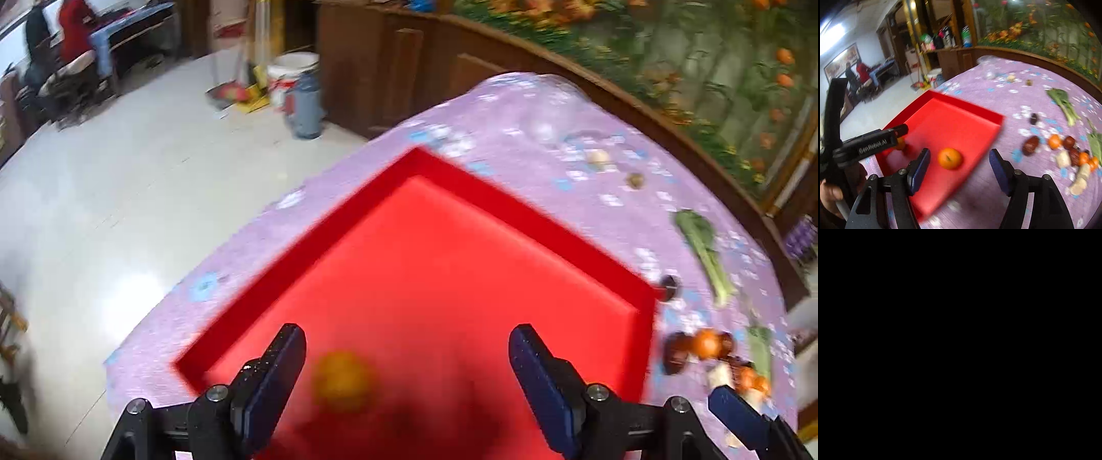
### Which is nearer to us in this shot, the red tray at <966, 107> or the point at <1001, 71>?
The red tray at <966, 107>.

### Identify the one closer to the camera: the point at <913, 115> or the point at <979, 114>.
The point at <979, 114>.

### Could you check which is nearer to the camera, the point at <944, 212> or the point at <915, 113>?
The point at <944, 212>.

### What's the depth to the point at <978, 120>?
23.6 centimetres.

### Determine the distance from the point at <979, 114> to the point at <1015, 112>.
10.5 centimetres.

